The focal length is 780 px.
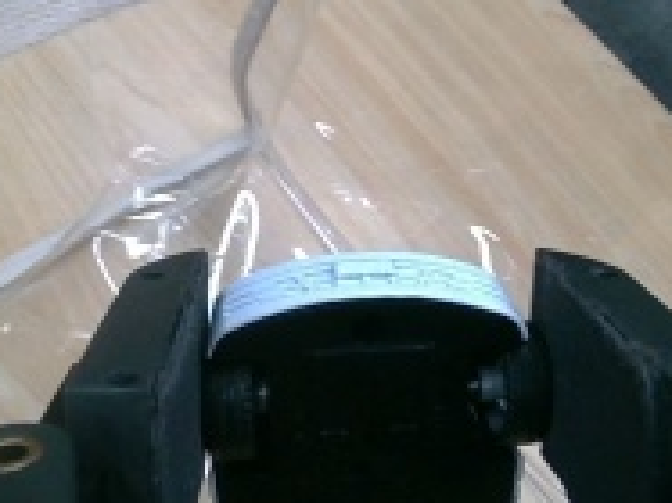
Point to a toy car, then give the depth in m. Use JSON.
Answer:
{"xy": [364, 436], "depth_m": 0.095}

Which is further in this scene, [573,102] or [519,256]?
[573,102]

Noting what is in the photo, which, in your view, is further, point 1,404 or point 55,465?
point 1,404

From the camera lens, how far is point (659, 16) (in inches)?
60.24

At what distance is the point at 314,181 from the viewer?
1.159 ft

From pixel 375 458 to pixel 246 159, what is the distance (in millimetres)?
264

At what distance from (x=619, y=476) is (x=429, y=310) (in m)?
0.027

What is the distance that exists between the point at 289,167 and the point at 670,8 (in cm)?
144.0

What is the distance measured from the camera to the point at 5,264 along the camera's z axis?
294 mm

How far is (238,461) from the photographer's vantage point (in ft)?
0.311

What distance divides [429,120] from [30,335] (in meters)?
0.213

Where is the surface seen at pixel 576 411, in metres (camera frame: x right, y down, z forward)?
(0.027, 0.018, 0.088)

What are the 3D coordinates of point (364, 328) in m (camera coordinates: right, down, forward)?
(0.003, 0.009, 0.093)

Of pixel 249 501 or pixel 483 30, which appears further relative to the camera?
pixel 483 30

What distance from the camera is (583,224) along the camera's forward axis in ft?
1.266

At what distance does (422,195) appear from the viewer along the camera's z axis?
0.366m

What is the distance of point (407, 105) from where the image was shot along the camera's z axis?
0.389 m

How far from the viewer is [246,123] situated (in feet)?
1.134
